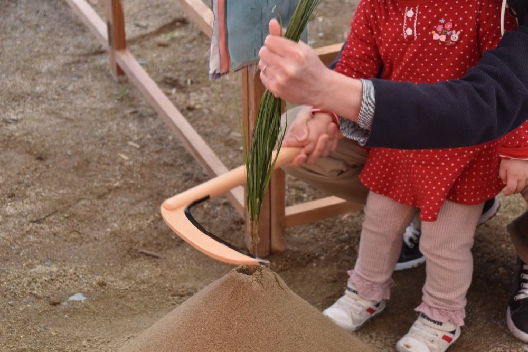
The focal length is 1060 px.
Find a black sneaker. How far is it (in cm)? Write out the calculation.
Location: (414, 234)
Edge pixels: (394, 268), (499, 202)
Size in the image = sqrt((499 - 394)**2 + (268 - 202)**2) = 124 px
Real size ~ 26.0 cm
Distance = focal length * real size / size in the image = 1060 * 26.0 / 124 = 222.3 cm
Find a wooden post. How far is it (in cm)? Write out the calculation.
Location: (276, 182)
Edge pixels: (249, 67), (274, 250)
Size in the image = sqrt((274 - 249)**2 + (250 - 67)**2) = 185 px
Real size ~ 38.3 cm
Distance = focal length * real size / size in the image = 1060 * 38.3 / 185 = 219.4 cm
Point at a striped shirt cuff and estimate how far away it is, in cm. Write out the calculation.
Location: (362, 117)
Edge pixels: (353, 139), (371, 82)
Size in the image = sqrt((371 - 353)**2 + (139 - 82)**2) = 60 px
Real size ~ 9.3 cm
Distance = focal length * real size / size in the image = 1060 * 9.3 / 60 = 164.3 cm
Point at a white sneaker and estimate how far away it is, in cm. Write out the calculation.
Location: (353, 310)
Edge pixels: (322, 313), (386, 304)
Size in the image = sqrt((386 - 322)**2 + (313 - 304)**2) = 65 px
Real size ~ 12.3 cm
Distance = focal length * real size / size in the image = 1060 * 12.3 / 65 = 200.6 cm
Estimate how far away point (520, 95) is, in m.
1.66
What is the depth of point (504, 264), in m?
2.19
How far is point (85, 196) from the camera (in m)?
2.42
